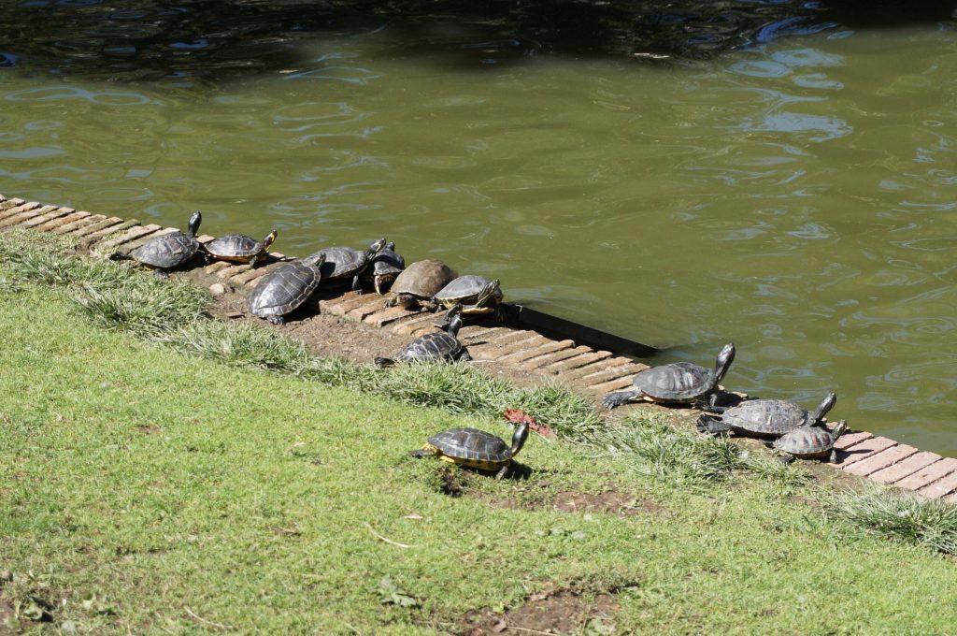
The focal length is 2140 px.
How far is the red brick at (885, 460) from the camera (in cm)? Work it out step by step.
Edges: (851, 474), (913, 447)
Actual size ≈ 36.6 cm
Size in pixels = sqrt((913 - 851)^2 + (474 - 447)^2) = 68 px
Depth = focal length * actual size / size in pixels = 2140 * 36.6 / 68 = 1151.8 cm
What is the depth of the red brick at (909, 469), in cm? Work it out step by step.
Edges: (875, 482), (935, 453)
Actual size ≈ 35.1 cm
Size in pixels = sqrt((935 - 875)^2 + (482 - 453)^2) = 67 px
Depth = focal length * actual size / size in pixels = 2140 * 35.1 / 67 = 1121.1 cm
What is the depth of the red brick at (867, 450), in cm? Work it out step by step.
Edges: (837, 465), (895, 441)
Actual size ≈ 35.3 cm
Size in pixels = sqrt((895 - 837)^2 + (465 - 441)^2) = 63 px
Depth = focal length * actual size / size in pixels = 2140 * 35.3 / 63 = 1199.1 cm
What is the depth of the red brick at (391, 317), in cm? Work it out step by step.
Edges: (362, 321), (414, 312)
Actual size ≈ 37.7 cm
Size in pixels = sqrt((414 - 362)^2 + (321 - 312)^2) = 53 px
Depth = focal length * actual size / size in pixels = 2140 * 37.7 / 53 = 1522.2 cm
